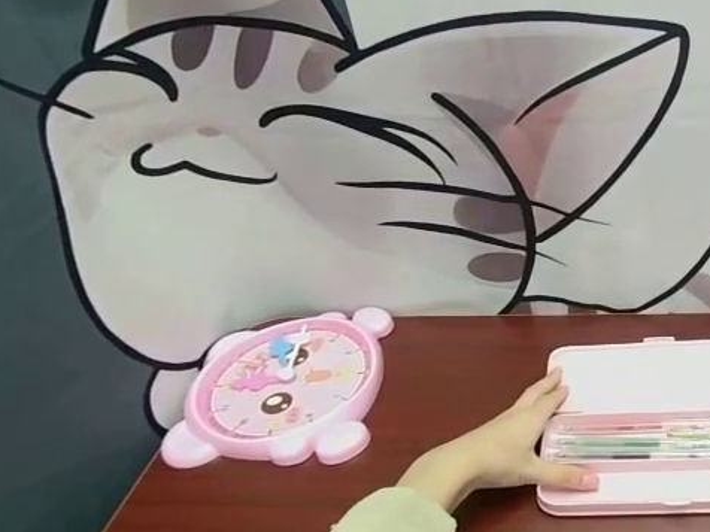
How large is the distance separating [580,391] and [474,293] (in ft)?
0.53

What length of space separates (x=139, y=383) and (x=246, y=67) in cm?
30.2

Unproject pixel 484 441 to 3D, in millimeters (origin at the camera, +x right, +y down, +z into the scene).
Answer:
(86, 136, 483)

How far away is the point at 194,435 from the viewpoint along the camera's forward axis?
2.175 feet

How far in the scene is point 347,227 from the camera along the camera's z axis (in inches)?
26.89

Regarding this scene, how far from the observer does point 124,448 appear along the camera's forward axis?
25.65 inches

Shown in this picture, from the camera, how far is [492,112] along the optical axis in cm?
55.2

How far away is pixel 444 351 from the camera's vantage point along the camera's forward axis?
26.99 inches

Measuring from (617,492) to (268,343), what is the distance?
0.38 meters

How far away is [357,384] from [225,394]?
115mm

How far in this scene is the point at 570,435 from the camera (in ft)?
1.76

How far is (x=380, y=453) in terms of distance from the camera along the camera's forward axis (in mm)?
600

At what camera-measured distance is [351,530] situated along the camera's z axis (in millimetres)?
400

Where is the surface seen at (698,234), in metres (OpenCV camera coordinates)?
(0.291, -0.031, 0.556)

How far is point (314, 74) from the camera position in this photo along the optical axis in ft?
1.94

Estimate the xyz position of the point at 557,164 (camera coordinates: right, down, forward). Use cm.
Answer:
(16.3, -9.5, 56.4)

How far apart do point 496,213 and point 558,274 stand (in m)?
0.09
